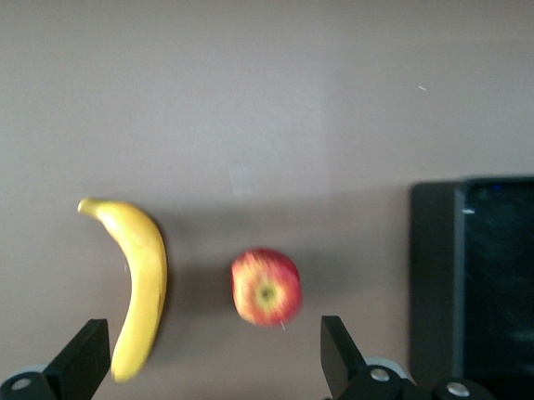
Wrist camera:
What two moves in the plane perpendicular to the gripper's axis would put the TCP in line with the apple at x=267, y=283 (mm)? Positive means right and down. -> 35, 39
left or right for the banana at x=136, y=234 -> left
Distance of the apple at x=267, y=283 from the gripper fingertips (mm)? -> 173
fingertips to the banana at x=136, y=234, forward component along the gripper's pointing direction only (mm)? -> 187
